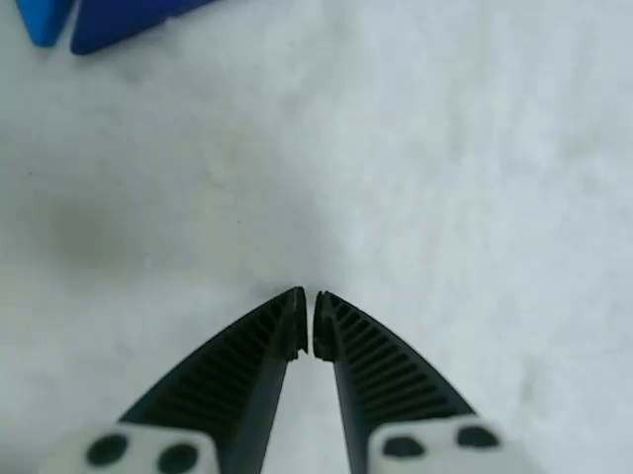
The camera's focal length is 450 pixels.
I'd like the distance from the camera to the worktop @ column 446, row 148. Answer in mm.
112

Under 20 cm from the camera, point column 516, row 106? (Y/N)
Y

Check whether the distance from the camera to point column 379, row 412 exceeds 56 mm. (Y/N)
Y

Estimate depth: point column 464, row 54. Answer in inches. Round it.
4

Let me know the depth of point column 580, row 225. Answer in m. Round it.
0.12

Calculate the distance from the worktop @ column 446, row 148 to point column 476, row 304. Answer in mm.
47

